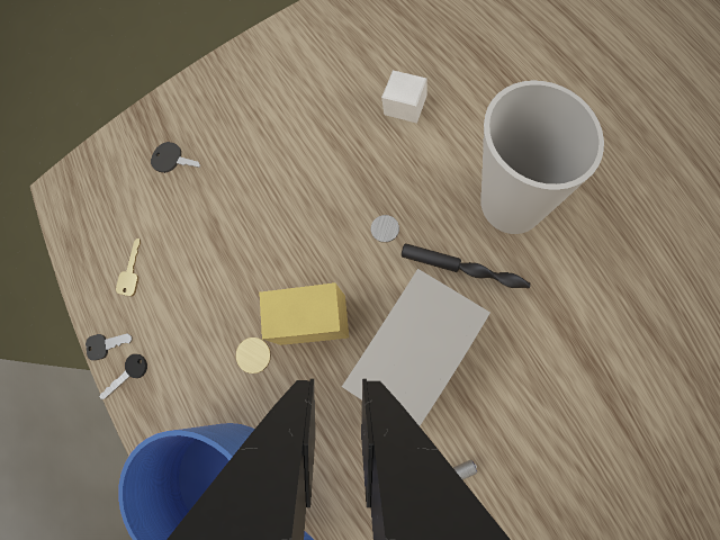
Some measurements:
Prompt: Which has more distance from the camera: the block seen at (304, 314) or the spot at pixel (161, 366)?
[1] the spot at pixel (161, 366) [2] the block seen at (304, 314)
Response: 1

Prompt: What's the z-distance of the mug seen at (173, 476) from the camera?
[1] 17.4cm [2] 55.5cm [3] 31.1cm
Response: 3

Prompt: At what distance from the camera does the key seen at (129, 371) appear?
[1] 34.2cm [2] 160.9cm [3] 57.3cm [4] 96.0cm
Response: 1

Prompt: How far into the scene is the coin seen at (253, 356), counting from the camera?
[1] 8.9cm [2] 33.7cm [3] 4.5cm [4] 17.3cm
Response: 2

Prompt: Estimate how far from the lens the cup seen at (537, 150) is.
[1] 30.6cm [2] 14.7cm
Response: 1

